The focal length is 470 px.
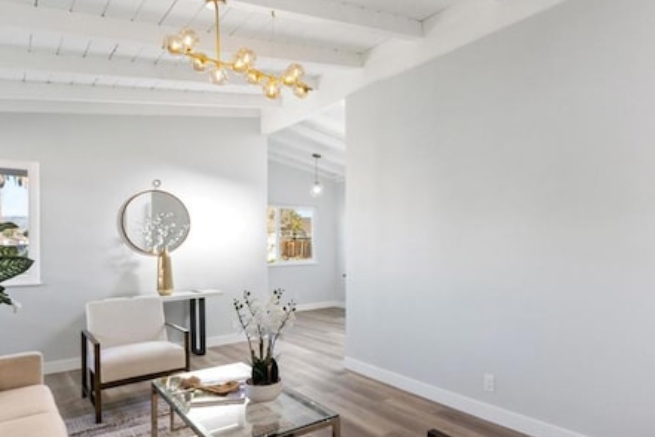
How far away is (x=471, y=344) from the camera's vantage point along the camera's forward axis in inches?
134

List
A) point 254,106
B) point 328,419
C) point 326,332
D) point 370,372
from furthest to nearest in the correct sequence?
point 326,332
point 254,106
point 370,372
point 328,419

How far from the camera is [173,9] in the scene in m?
3.37

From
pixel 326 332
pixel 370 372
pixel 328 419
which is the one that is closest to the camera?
pixel 328 419

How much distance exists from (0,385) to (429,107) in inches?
138

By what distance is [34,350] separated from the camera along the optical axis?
15.8 ft

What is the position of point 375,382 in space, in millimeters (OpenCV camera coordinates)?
(441, 1506, 4197)

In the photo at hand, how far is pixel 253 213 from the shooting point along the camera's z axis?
623 centimetres

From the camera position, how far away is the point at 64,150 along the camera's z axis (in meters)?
5.07

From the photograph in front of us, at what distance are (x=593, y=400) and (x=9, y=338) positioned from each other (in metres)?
5.12

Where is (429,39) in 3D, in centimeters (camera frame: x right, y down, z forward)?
(83, -143, 380)

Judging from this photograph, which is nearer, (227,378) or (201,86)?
(227,378)

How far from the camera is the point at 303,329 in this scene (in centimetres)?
676

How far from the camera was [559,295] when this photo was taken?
2.84 meters

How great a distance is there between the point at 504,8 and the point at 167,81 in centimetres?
290

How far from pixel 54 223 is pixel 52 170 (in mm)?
544

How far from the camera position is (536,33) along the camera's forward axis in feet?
9.89

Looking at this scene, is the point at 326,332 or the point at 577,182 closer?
the point at 577,182

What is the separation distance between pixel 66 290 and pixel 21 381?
222 cm

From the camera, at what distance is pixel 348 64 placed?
4.40m

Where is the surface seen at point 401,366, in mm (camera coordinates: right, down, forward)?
(657, 1300, 4014)

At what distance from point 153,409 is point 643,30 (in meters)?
3.55

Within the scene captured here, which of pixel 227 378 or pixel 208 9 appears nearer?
pixel 227 378
